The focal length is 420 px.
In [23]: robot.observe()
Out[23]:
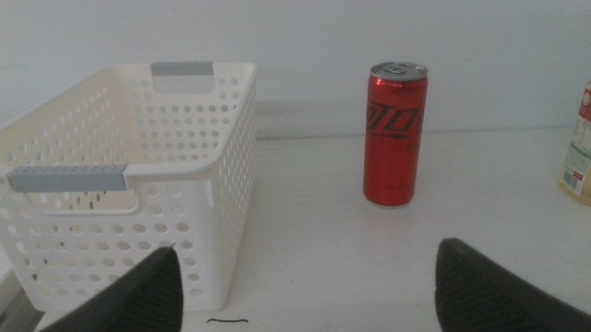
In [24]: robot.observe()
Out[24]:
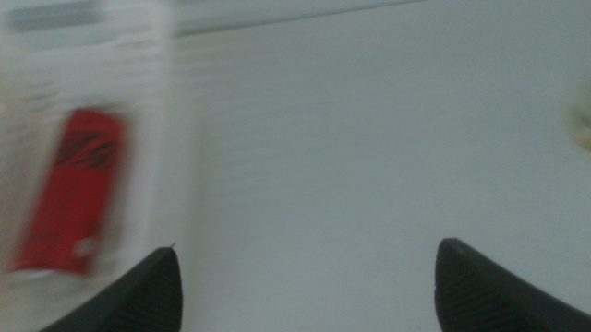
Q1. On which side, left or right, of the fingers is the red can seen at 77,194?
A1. In this image, the red can seen at 77,194 sits on the gripper's left.

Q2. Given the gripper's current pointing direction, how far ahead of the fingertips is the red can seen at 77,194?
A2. To be level with the red can seen at 77,194, the gripper must still advance 0.218 m.

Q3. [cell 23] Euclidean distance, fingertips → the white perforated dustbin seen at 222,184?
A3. The straight-line distance between the gripper tips and the white perforated dustbin seen at 222,184 is 0.198 m.

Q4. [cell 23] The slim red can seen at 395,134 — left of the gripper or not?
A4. no

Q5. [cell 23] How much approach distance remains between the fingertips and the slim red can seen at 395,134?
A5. Looking down the gripper's axis, the fingertips are behind the slim red can seen at 395,134 by 0.292 m.

